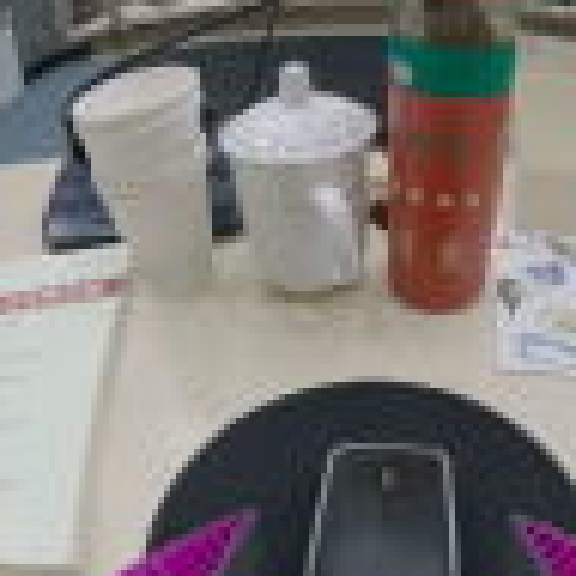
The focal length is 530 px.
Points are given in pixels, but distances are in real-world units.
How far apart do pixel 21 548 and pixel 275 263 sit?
0.732ft

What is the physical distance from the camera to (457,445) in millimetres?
244

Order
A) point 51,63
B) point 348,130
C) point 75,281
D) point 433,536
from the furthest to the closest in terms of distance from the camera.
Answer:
point 51,63 → point 75,281 → point 348,130 → point 433,536

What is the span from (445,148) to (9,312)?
326 mm

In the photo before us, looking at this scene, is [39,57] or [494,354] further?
[39,57]

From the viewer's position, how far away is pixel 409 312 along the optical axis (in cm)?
32.7

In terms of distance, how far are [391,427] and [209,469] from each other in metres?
0.095

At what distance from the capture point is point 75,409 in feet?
0.941

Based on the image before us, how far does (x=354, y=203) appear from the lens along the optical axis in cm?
30.3

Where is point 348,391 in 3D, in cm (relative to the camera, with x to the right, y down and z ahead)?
(3.2, 5.5, 28.0)

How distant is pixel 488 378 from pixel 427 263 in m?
0.075

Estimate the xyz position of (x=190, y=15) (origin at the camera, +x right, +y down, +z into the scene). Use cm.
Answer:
(-31.1, -78.9, 138.3)

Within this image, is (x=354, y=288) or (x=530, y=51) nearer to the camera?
(x=354, y=288)

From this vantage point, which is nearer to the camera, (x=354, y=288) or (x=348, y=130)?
(x=348, y=130)

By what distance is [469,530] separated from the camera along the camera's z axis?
20.9cm

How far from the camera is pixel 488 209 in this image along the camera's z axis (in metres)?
0.273

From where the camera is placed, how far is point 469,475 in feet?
0.755

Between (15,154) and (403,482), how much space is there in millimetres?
3134

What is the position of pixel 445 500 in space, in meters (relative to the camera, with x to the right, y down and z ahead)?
(0.066, 0.092, 0.209)

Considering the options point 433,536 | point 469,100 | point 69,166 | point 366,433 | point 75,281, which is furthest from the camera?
point 69,166

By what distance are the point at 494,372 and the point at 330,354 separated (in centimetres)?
9.6

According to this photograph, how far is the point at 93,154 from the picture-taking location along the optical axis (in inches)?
11.47

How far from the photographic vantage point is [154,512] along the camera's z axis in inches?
9.53
